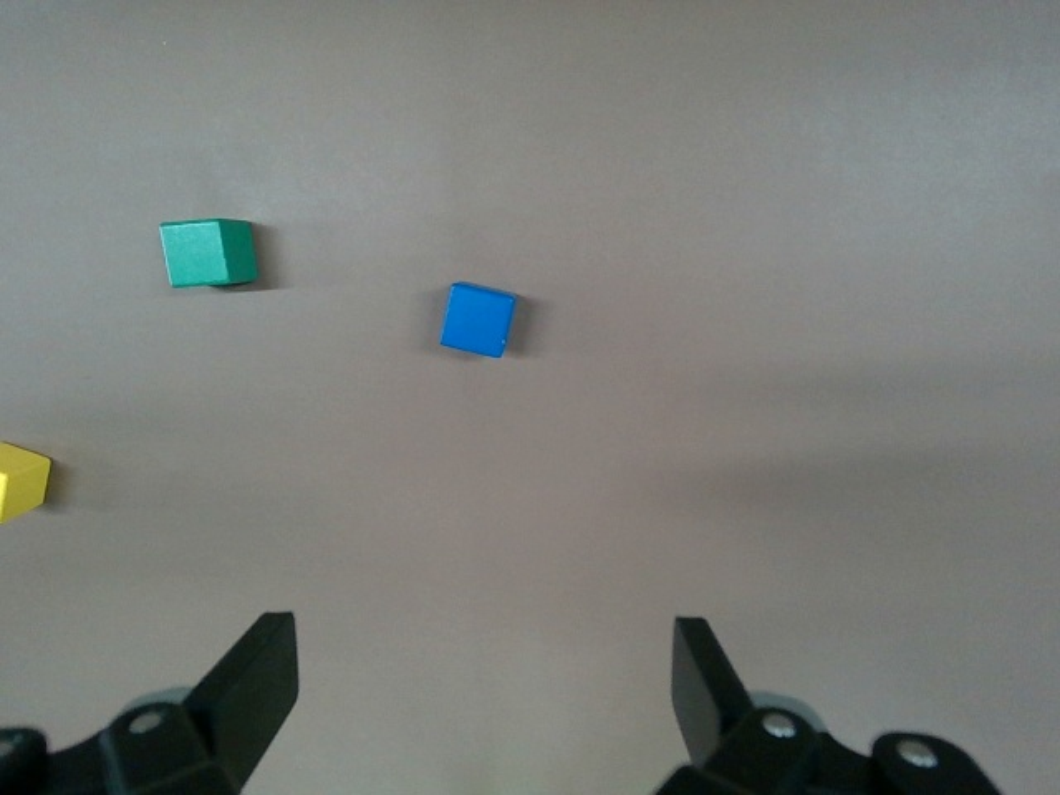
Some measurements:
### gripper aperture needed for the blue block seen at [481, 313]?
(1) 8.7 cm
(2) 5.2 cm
2

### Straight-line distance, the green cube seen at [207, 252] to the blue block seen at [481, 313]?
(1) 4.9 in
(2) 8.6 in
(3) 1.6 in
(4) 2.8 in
2

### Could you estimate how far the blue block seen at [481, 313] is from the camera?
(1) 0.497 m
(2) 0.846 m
1

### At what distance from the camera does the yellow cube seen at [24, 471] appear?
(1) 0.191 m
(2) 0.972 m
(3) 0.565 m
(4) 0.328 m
3

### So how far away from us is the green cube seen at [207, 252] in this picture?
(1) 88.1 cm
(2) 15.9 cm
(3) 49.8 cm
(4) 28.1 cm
3

